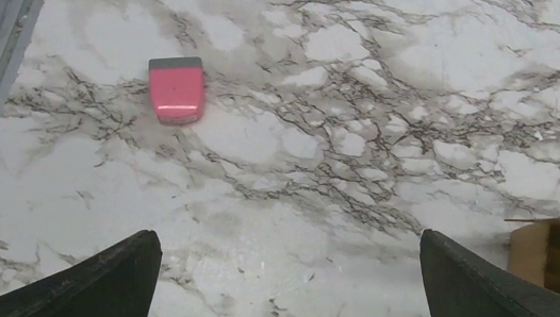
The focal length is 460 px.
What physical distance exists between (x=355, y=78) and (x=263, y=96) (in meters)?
0.084

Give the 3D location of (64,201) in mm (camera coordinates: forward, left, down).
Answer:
(372, 169, 34)

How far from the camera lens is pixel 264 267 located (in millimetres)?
358

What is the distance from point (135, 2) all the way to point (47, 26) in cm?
7.8

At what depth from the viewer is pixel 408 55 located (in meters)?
0.424

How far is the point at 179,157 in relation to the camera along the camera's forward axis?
15.20 inches

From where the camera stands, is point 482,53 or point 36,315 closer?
point 36,315

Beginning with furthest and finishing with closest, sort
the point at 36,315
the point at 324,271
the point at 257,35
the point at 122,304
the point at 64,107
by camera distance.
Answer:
1. the point at 257,35
2. the point at 64,107
3. the point at 324,271
4. the point at 122,304
5. the point at 36,315

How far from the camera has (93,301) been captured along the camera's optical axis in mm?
104

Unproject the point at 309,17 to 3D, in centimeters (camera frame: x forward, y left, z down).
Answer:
(43.4, -2.8, -13.1)

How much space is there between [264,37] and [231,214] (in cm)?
16.5

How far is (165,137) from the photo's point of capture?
0.391 meters

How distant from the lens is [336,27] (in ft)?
1.418

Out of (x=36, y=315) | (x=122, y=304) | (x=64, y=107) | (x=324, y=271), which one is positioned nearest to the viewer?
(x=36, y=315)

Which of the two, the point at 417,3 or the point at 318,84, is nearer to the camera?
the point at 318,84

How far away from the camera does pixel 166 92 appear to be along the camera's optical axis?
382mm

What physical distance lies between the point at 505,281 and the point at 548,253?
323 millimetres

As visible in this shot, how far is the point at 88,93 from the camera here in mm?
403

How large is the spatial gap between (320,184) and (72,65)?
23.6 centimetres

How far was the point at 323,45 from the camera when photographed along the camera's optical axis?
0.425 meters

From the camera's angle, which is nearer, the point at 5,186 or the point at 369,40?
the point at 5,186

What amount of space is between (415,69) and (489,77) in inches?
2.75

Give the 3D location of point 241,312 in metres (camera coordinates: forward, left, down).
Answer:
(0.347, 0.029, 0.117)
